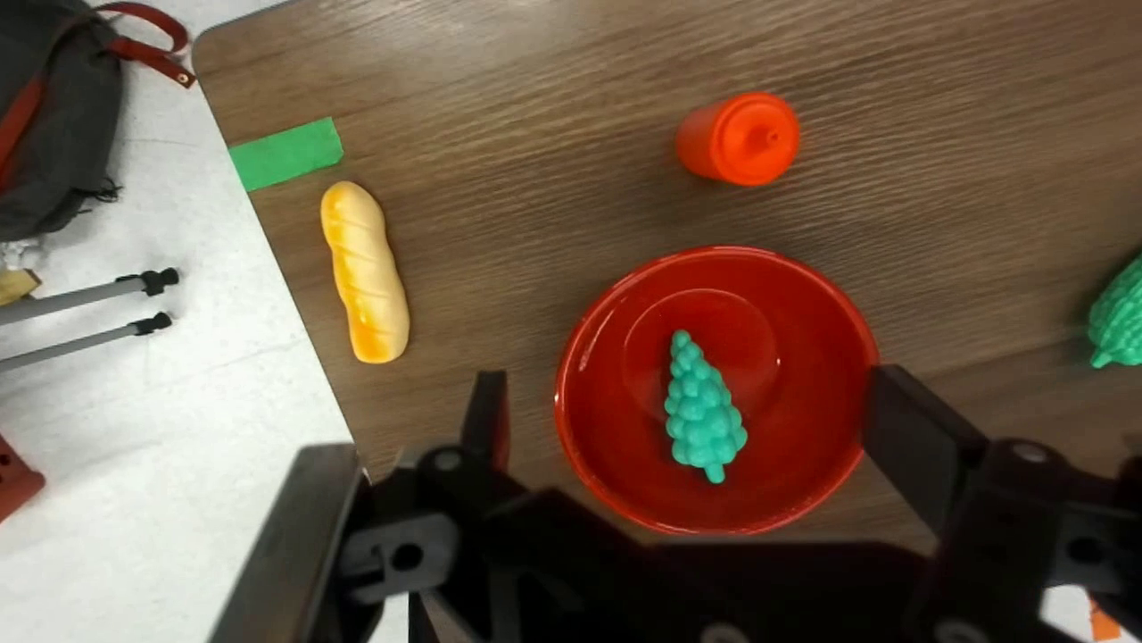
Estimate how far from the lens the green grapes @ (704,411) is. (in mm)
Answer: 362
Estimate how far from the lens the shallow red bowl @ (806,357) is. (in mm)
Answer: 365
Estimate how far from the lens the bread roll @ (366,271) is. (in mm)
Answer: 349
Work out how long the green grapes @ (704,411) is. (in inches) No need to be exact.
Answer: 4
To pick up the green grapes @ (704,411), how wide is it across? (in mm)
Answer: 37
